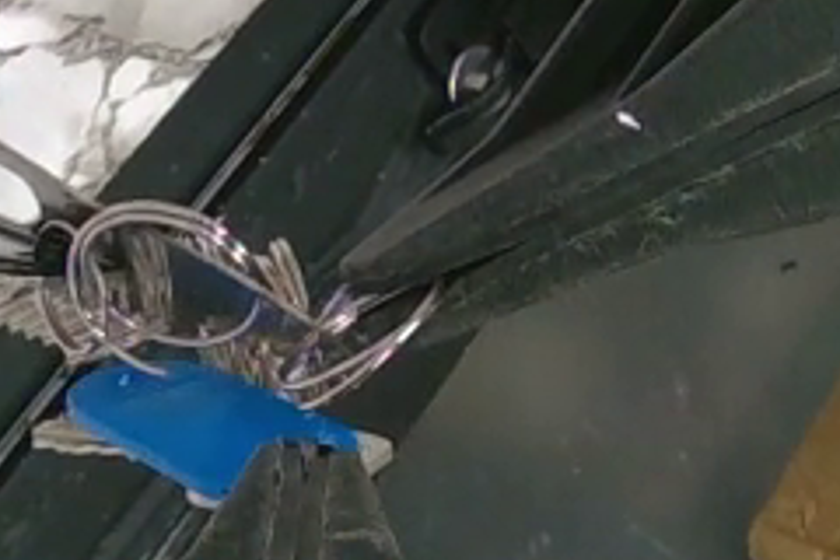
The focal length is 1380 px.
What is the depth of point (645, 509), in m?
0.623
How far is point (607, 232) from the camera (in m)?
0.152
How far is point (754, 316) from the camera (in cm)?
65.2
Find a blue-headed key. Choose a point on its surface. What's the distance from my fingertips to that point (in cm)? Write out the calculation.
Where the fingertips would meet: at (307, 466), depth ≈ 14.9 cm
Blue-headed key: at (173, 428), depth ≈ 16.6 cm
Ahead = object depth - fingertip depth = 16.6 - 14.9 = 1.7 cm
Right of the fingertips ≈ -1.7 cm
Down from the fingertips ≈ -0.2 cm
Straight-line distance = √(ahead² + right² + down²) = √(1.7² + (-1.7)² + (-0.2)²) = 2.4 cm
